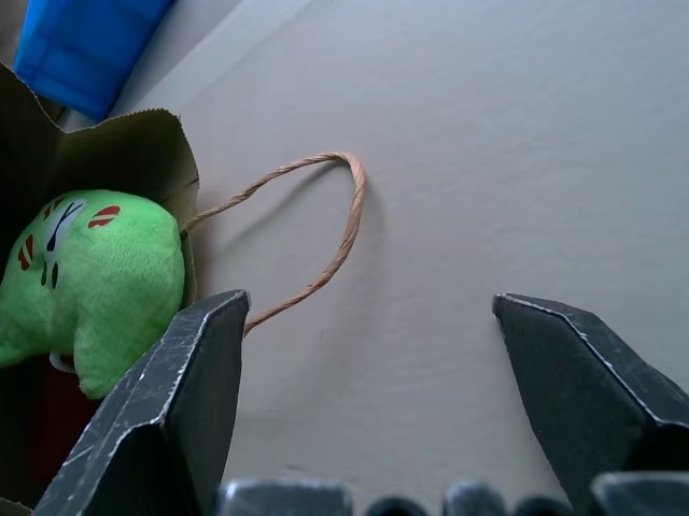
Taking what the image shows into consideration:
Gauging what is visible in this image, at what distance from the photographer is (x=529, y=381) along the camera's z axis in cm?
8.7

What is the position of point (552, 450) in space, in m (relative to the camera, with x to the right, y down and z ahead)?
(0.041, 0.037, 0.080)

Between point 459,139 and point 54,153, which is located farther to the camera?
point 54,153

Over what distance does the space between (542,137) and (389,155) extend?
50mm

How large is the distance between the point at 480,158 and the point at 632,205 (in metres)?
0.04

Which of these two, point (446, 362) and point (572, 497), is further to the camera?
point (446, 362)

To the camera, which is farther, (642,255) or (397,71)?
(397,71)

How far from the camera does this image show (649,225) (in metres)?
0.09

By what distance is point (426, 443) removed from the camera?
107mm

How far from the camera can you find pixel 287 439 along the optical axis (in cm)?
13.5

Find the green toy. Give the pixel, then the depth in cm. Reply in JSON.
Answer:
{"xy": [90, 273], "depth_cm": 16.4}

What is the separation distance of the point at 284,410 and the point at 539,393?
8.3 centimetres

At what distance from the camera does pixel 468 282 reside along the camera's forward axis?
11.5 centimetres

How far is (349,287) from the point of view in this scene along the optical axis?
0.14 metres

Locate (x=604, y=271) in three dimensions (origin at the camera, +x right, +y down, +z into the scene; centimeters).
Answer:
(6.1, 0.3, 9.7)

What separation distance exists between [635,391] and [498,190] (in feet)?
0.23

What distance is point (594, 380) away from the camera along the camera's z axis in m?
0.07

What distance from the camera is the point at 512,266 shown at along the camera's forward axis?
110mm
